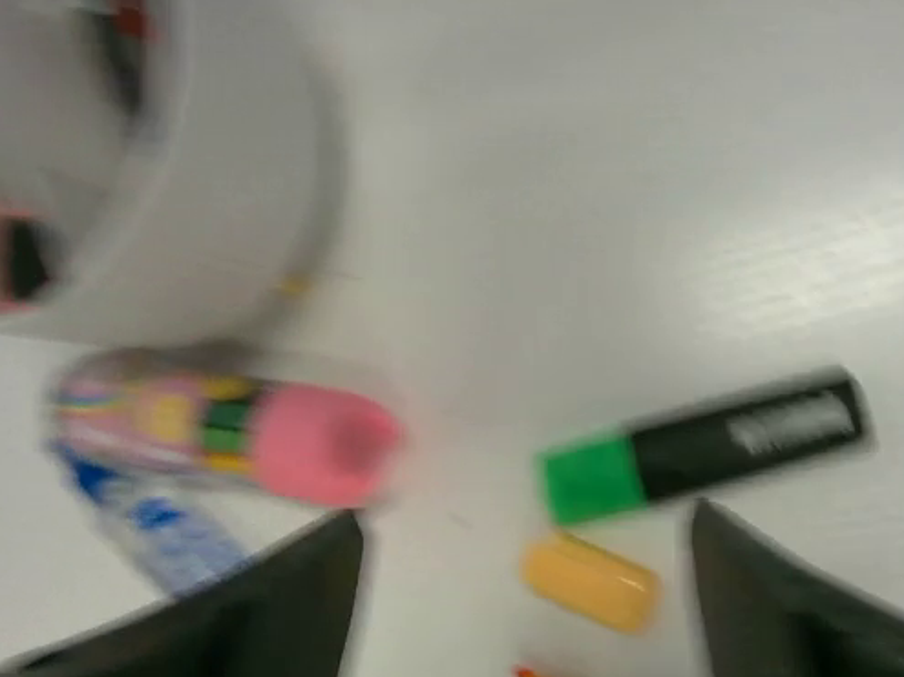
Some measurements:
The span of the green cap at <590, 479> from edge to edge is 3 cm.
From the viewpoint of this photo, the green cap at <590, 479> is 23 cm away.
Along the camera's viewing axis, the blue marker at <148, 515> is 29 cm out.
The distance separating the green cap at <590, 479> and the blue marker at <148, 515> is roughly 19 cm.
